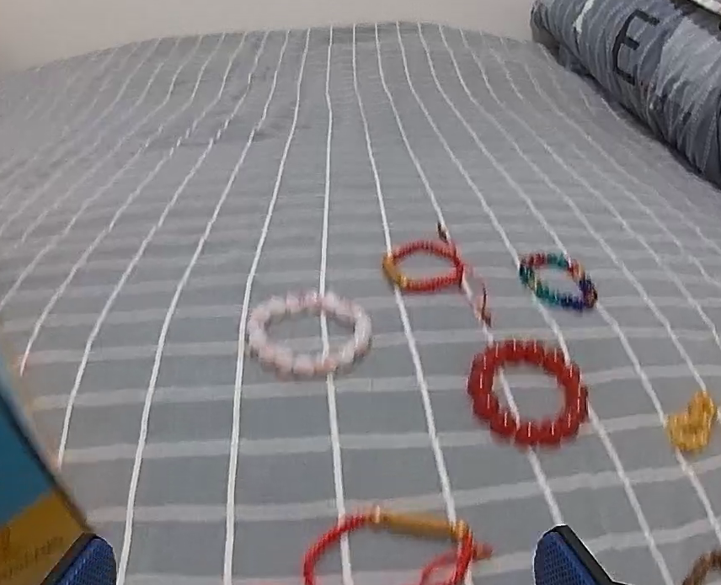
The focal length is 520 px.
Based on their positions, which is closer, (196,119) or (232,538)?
(232,538)

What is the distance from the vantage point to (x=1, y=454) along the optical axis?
138 mm

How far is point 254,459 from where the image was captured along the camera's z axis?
23.5 centimetres

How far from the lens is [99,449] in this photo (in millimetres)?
236

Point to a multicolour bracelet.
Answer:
(558, 281)

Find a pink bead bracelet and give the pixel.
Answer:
(307, 332)

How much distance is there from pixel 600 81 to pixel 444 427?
0.960m

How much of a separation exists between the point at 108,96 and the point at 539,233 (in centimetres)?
82.4

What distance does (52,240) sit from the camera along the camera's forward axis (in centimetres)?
42.5

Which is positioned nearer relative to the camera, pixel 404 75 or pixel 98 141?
pixel 98 141

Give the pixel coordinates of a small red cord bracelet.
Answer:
(423, 265)

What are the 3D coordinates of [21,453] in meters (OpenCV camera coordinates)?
(-0.117, 0.050, 0.145)

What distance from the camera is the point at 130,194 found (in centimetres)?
50.9

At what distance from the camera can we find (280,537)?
201 millimetres

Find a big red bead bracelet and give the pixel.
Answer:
[528,393]

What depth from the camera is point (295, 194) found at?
0.497 metres

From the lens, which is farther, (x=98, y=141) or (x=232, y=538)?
(x=98, y=141)

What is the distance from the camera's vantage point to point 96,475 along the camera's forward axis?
22.3cm

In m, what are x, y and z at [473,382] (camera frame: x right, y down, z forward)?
(0.062, 0.048, 0.276)

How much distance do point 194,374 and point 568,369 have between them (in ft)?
0.719

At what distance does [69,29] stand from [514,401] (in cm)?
131.7
